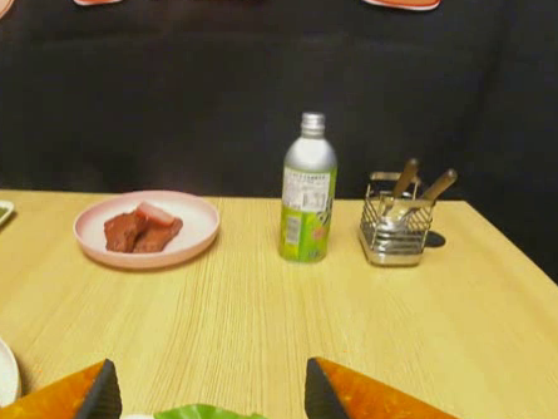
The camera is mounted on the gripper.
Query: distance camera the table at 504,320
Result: 14.5 inches.
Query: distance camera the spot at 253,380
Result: 11.9 inches.
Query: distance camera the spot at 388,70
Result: 26.4 inches.
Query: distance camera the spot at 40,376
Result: 10.7 inches.
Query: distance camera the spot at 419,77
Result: 26.5 inches.
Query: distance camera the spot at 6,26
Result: 25.1 inches.
